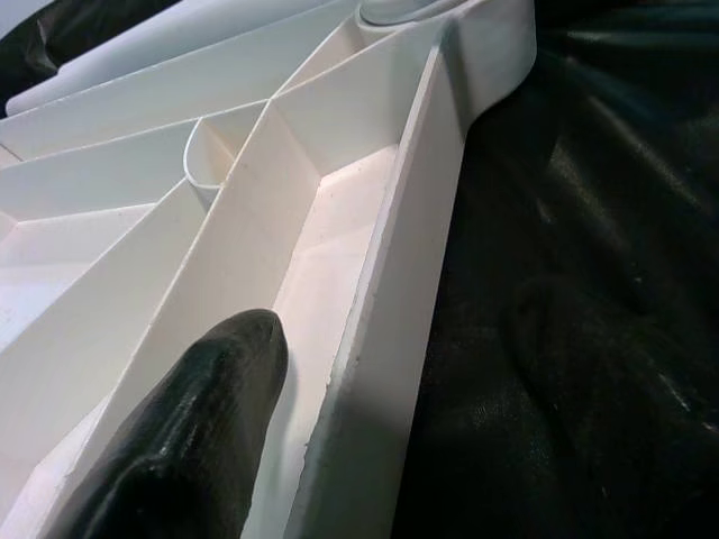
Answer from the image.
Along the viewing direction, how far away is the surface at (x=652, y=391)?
The surface at (x=652, y=391) sits about 6.3 centimeters away.
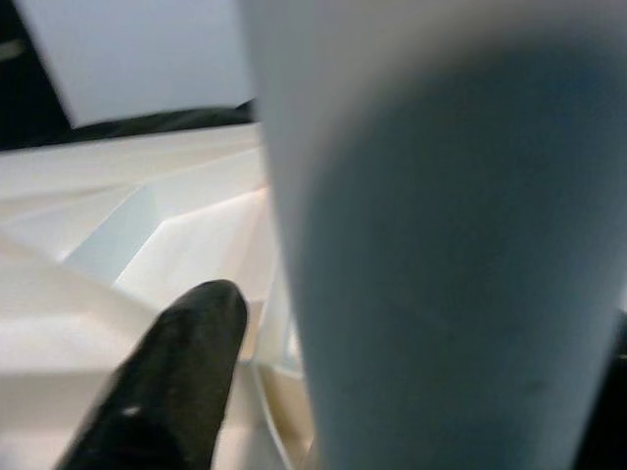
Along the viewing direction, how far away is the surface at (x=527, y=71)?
The surface at (x=527, y=71) sits about 9.7 centimeters away.
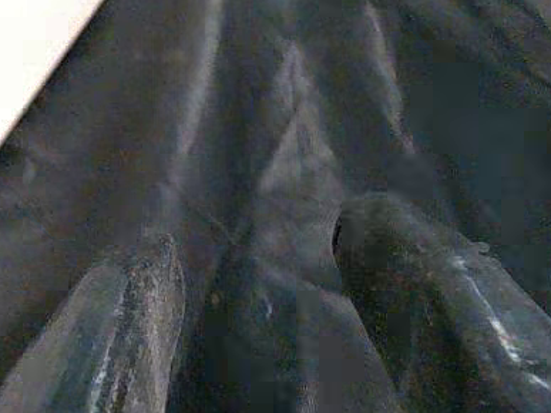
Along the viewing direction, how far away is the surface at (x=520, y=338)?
The surface at (x=520, y=338) sits about 6.6 centimeters away.
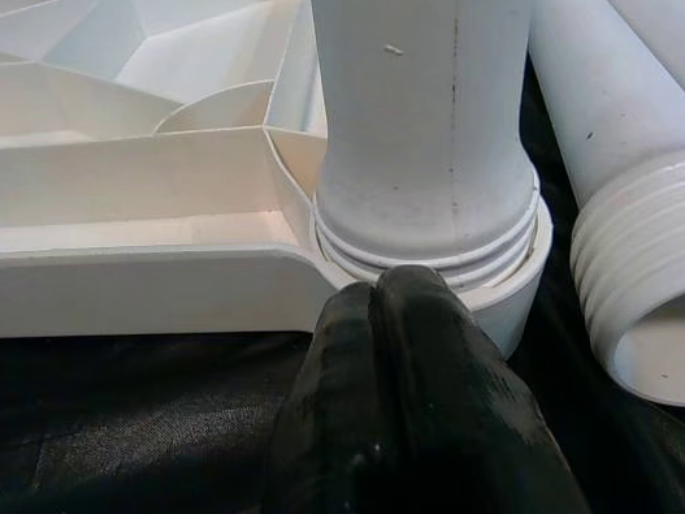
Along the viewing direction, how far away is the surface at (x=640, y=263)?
The surface at (x=640, y=263) sits about 10.7 centimeters away.
